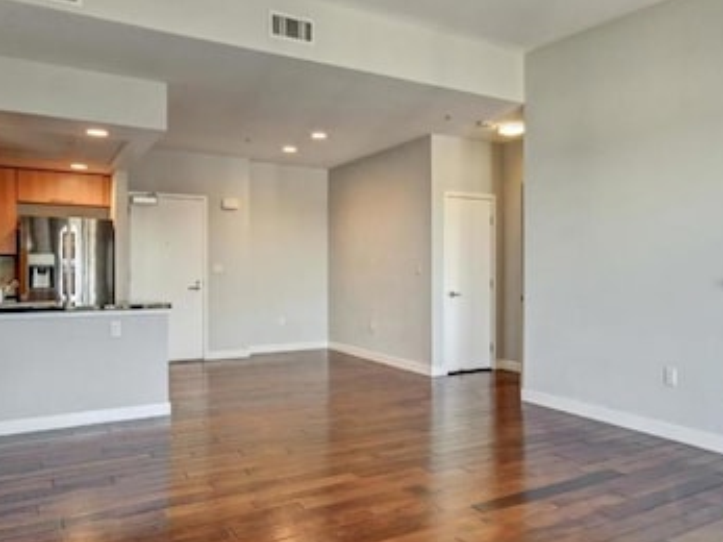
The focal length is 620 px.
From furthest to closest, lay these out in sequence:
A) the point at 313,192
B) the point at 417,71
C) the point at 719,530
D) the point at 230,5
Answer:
the point at 313,192
the point at 417,71
the point at 230,5
the point at 719,530

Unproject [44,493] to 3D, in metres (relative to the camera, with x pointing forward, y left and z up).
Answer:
(3.34, 1.65, -1.16)

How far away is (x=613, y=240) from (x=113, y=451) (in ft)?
12.4

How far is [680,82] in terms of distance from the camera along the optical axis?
4137 mm

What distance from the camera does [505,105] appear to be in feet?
17.6

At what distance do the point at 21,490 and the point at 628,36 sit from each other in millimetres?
4834

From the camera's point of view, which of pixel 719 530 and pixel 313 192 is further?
pixel 313 192

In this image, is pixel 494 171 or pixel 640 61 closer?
pixel 640 61

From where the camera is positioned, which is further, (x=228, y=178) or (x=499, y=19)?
(x=228, y=178)

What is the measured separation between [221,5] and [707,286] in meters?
3.60

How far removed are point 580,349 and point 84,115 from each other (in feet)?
13.6

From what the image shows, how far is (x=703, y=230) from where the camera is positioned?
4018mm

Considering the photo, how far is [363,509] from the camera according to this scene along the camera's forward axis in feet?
9.97

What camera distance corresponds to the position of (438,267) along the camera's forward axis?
6673 mm

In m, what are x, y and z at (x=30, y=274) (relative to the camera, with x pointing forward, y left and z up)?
(6.93, 3.58, -0.03)

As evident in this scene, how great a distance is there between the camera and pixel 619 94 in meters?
4.55

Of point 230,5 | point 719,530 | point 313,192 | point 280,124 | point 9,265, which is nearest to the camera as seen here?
point 719,530

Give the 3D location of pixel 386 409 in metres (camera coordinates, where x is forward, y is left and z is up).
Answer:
(5.15, -0.22, -1.14)

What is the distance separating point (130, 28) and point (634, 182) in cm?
352

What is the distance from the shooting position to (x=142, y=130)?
16.4 feet

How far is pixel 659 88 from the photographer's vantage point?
427 cm

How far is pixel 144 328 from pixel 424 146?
3.49 m

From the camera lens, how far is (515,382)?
627 centimetres
